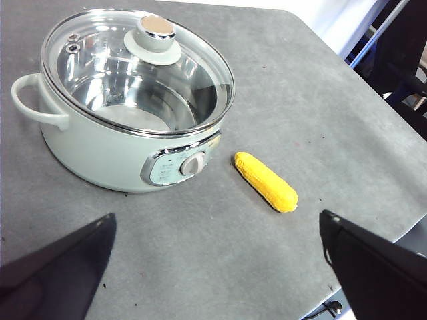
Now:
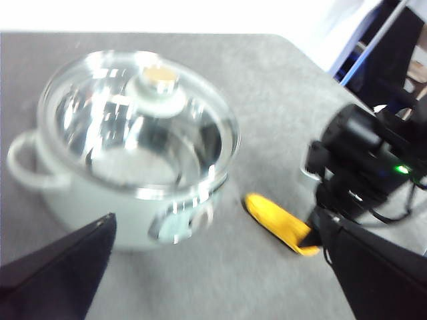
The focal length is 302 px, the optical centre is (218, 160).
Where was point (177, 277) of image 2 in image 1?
[167, 222]
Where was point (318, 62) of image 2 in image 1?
[328, 44]
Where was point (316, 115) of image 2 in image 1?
[318, 90]
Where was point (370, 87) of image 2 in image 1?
[380, 71]
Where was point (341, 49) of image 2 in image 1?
[352, 32]
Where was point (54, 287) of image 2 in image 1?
on the gripper
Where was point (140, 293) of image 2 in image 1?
[132, 232]
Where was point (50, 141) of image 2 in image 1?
[52, 80]
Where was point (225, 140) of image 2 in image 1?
[220, 97]
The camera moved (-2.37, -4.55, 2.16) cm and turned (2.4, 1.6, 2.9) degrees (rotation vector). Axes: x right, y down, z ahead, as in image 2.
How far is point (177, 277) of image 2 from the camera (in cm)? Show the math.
Match in image 1: (167, 222)
Lens distortion: small
With the camera's turn undone = (167, 222) rotated by (-2.4, -1.6, -2.9) degrees = (161, 238)
Disparity in y = 238 − 277 = -39 px
Pixels from centre = 238 − 160 = 78 px
Depth = (focal length × move down − pixels from centre × move ahead) / disparity = (302 × (-4.55) − 78 × 2.16) / (-39) = (-1374.1 − 168.48) / (-39) = -1542.58 / (-39) = 39.6 cm
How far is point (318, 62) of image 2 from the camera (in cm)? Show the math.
Match in image 1: (328, 44)
Lens distortion: small
With the camera's turn undone = (328, 44) rotated by (-2.4, -1.6, -2.9) degrees = (311, 54)
Disparity in y = 54 − 62 = -8 px, too small to triangulate
Depth by eye ≈ 147.0 cm
